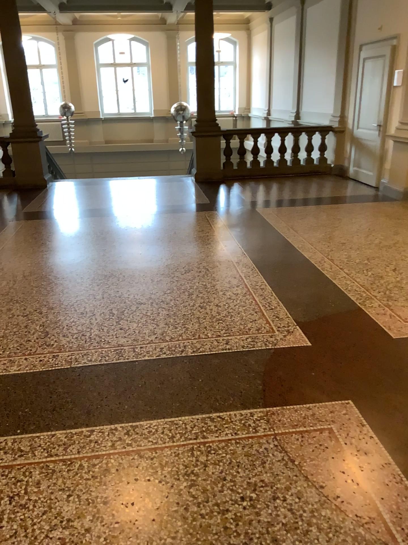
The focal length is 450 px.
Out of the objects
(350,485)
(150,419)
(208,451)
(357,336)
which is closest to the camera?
(350,485)

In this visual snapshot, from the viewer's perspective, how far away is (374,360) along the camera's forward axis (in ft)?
8.76

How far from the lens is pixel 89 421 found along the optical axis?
221cm

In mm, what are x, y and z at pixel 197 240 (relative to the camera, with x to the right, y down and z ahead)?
(-60, -284, 4961)

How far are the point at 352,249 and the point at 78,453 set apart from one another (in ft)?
11.5

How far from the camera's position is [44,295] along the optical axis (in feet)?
12.0

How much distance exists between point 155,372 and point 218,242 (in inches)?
97.3

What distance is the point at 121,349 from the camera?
2857 millimetres

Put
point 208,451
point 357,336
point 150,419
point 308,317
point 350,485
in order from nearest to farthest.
point 350,485, point 208,451, point 150,419, point 357,336, point 308,317

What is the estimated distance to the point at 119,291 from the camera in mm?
3701

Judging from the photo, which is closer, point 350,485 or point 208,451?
point 350,485

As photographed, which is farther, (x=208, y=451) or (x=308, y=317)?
(x=308, y=317)

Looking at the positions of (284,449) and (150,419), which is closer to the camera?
(284,449)

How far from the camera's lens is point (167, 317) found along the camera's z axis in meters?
3.26

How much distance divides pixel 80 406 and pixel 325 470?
1.22 meters

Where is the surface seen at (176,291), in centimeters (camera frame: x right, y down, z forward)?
(-22, 20, 369)

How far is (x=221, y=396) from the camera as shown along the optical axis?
2395mm

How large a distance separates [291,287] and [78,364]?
1.84m

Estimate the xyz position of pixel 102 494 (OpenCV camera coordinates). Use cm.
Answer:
(-40, 91, 181)

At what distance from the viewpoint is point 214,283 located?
12.6ft

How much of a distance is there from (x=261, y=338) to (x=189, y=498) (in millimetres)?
1324

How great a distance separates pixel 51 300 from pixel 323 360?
213 centimetres

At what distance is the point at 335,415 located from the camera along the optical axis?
7.31 feet
